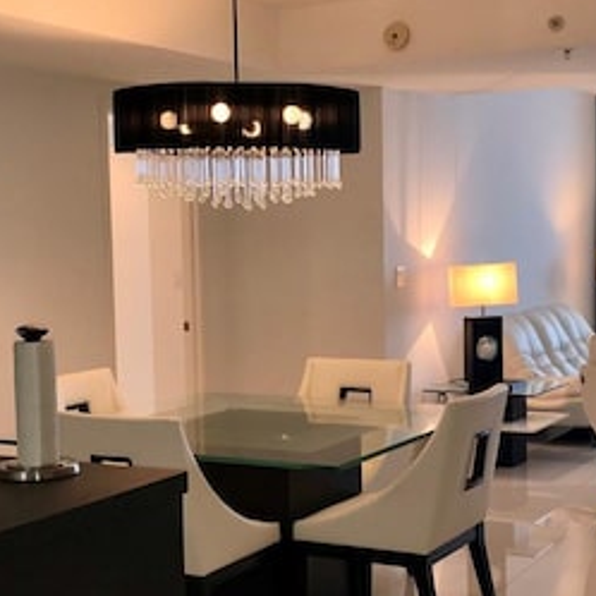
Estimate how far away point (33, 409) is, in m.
2.713
